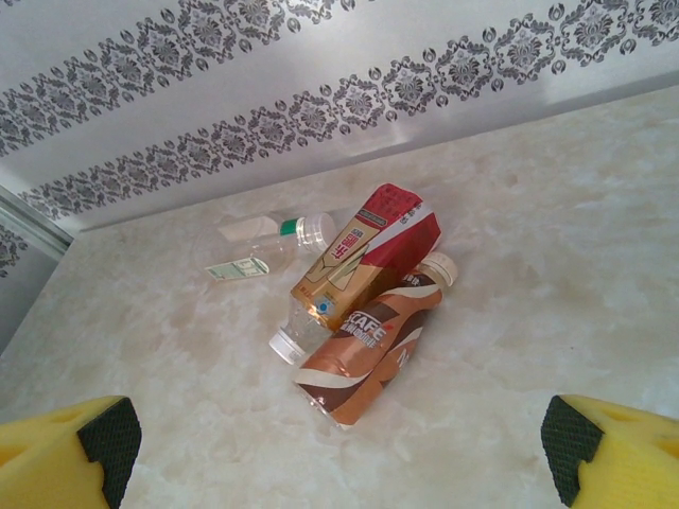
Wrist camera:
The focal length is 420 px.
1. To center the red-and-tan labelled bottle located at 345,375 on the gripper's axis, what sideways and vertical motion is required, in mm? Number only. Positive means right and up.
[4, -133]
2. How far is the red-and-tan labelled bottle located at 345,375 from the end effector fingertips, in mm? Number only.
211
